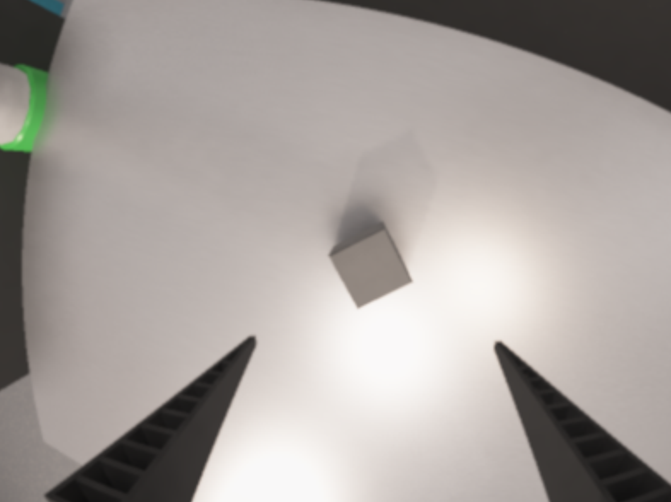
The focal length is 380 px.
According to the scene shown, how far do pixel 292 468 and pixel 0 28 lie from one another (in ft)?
2.006

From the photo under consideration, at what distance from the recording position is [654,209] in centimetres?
25.7

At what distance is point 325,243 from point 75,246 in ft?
0.811

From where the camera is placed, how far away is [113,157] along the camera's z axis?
0.966ft

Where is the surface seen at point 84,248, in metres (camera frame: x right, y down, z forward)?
(-0.242, 0.004, 0.312)

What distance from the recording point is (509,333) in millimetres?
288

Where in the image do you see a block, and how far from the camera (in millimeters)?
[369, 265], 246 millimeters

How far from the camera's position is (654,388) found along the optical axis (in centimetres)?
28.6

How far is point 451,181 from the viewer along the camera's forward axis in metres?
0.272

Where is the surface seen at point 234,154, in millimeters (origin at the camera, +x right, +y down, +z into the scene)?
(-80, -74, 284)

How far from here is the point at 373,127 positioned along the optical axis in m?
0.271

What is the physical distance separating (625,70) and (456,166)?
861mm

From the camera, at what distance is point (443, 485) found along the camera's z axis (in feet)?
1.052

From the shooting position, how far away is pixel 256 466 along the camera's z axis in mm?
333
